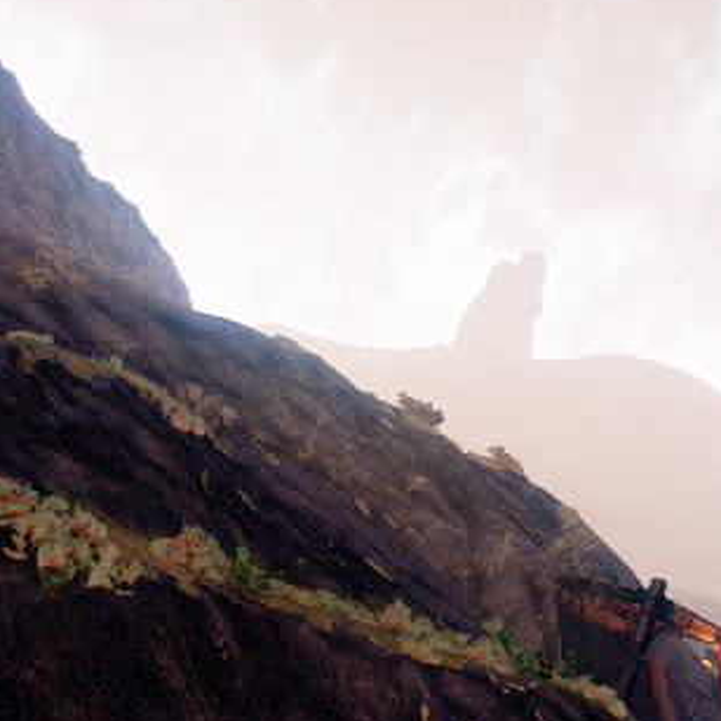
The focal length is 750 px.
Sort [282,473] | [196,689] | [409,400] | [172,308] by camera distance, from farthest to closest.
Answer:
[409,400], [172,308], [282,473], [196,689]

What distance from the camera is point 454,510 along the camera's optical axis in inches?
668

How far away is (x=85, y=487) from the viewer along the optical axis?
339 inches

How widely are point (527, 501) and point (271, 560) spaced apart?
12.8 metres

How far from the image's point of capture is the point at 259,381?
15.9 m

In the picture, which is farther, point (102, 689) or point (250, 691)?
point (250, 691)

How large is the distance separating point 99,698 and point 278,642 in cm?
205

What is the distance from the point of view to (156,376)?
1398cm

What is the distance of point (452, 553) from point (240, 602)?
9.20m

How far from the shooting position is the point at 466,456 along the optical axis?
71.0 ft

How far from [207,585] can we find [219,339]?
9506mm

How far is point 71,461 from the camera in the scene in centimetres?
888

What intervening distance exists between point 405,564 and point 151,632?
732cm

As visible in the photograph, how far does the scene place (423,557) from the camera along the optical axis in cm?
1401

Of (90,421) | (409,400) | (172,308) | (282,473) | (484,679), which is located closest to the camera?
(484,679)

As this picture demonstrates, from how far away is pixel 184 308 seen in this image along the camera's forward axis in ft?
55.6

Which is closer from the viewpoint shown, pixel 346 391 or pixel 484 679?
pixel 484 679

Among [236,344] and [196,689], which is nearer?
[196,689]

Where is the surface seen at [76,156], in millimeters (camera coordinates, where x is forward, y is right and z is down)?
(41005, -15662, -11029)

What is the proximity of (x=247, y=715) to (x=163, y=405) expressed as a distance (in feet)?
20.5

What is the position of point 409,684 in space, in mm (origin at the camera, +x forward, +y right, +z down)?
(7936, 525, 3523)

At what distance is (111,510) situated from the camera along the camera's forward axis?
27.9 ft

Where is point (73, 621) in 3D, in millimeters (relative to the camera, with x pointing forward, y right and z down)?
(5744, -2384, 2177)
